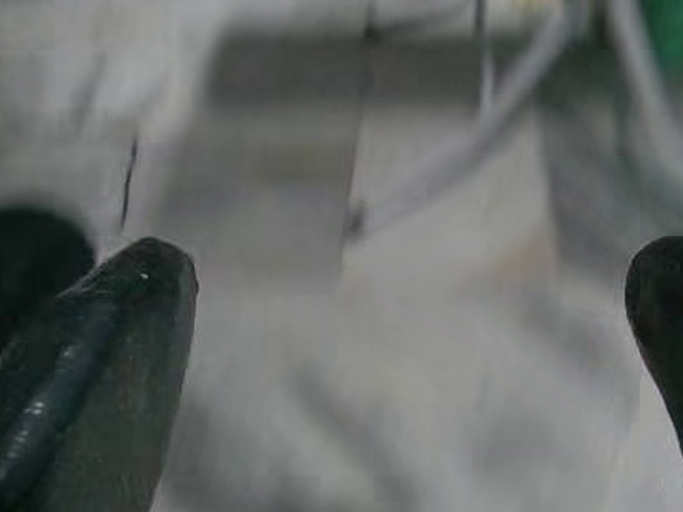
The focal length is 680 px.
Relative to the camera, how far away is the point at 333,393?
810 millimetres

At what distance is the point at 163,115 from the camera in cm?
111.9

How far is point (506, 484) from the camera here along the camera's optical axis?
0.728m

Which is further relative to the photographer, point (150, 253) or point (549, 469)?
point (549, 469)

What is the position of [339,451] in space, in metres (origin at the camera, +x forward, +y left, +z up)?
(0.770, 0.001, -0.217)

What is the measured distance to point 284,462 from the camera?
767 mm

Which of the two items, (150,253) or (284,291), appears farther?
(284,291)

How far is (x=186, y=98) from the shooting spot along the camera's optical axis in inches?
44.94

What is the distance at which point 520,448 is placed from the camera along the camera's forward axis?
0.750 meters

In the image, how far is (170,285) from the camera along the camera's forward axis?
0.288 feet

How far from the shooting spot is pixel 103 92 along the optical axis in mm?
1169

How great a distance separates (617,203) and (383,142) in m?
0.355

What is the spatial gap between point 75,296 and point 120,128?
1102 millimetres

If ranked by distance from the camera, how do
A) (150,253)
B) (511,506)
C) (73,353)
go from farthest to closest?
(511,506), (150,253), (73,353)

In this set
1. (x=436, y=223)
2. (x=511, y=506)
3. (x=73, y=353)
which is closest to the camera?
(x=73, y=353)

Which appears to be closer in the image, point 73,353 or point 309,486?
point 73,353

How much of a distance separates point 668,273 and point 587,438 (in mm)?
726

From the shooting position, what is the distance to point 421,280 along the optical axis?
0.882 meters

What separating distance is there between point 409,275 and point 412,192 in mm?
131

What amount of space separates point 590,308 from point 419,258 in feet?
0.742

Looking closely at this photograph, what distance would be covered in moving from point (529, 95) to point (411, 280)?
0.399 metres

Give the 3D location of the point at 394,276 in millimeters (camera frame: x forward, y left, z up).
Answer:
(889, -70, -26)

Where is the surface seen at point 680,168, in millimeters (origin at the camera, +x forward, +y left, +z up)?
(843, -435, 112)
